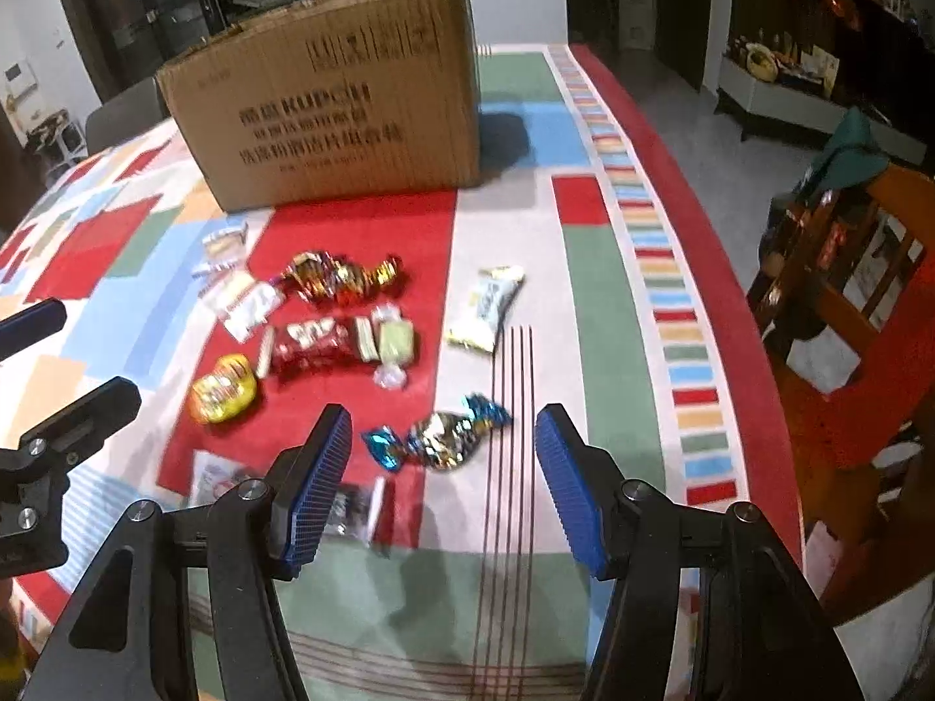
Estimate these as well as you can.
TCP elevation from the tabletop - 0.05 meters
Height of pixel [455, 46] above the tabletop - 0.11 meters
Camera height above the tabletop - 0.17 meters
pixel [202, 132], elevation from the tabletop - 0.09 meters
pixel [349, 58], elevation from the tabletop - 0.12 meters
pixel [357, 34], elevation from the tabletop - 0.13 meters
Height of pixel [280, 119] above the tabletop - 0.08 meters
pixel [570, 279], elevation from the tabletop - 0.00 meters
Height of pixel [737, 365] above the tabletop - 0.00 meters
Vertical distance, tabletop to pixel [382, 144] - 0.05 meters
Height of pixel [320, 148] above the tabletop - 0.05 meters
